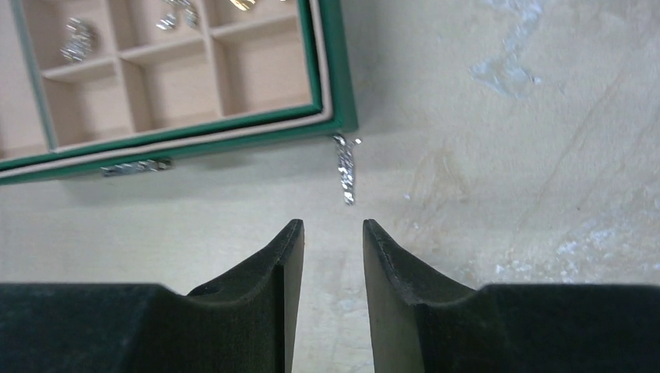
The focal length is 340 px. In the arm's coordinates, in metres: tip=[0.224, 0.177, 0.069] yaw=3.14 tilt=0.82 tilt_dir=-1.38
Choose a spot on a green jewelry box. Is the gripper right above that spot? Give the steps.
Green jewelry box: pixel (234, 81)
Where the gripper would land: (354, 206)
Error right in the picture ≈ -0.054 m
Error up in the picture ≈ 0.069 m
Picture right, in the arm's axes = (cos(yaw), sin(yaw)) = (cos(3.14), sin(3.14)) = (-1.000, 0.002)
Picture up, in the arm's axes = (-sin(yaw), cos(yaw)) = (-0.002, -1.000)
Move = error right × picture right + error up × picture up = -0.054 × (-1.000, 0.002) + 0.069 × (-0.002, -1.000) = (0.054, -0.069) m
Target = tip + move = (0.224, 0.177) + (0.054, -0.069) = (0.278, 0.108) m
Length of the move = √(0.054² + (-0.069)²) = 0.088 m
Lined up (within 0.02 m)? 0.088 ≥ 0.02, so no
